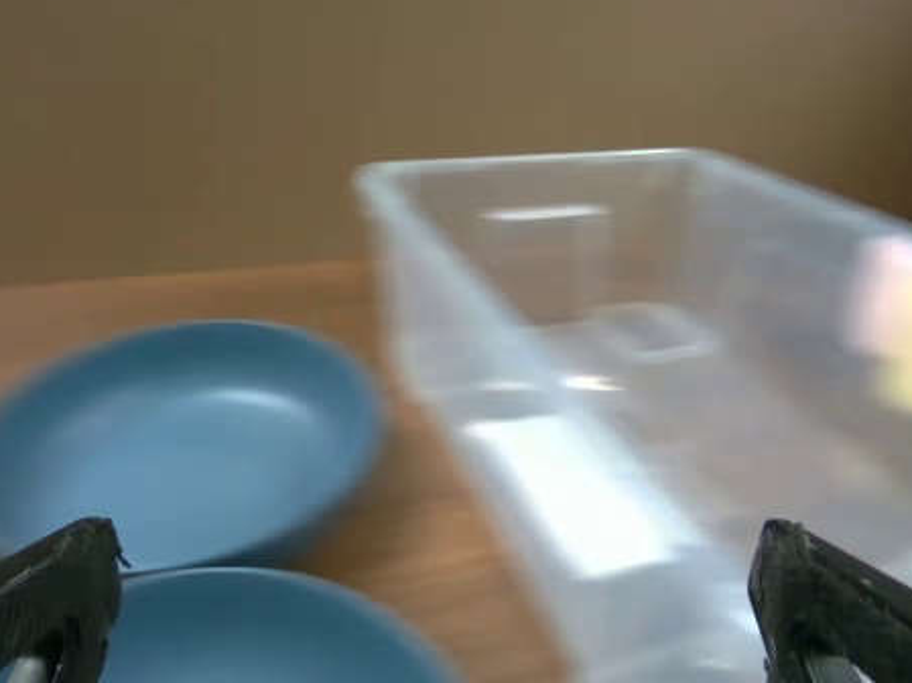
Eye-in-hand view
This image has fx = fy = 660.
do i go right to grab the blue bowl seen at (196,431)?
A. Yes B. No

B. No

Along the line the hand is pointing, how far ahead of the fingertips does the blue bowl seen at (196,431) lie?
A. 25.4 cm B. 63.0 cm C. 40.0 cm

A. 25.4 cm

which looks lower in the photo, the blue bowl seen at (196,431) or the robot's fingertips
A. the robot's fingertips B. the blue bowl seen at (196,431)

A. the robot's fingertips

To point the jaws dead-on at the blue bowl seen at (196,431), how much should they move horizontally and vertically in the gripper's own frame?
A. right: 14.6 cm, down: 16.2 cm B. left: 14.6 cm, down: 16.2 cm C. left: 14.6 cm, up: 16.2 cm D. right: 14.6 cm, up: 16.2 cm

B. left: 14.6 cm, down: 16.2 cm

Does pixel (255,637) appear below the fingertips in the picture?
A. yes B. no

A. yes

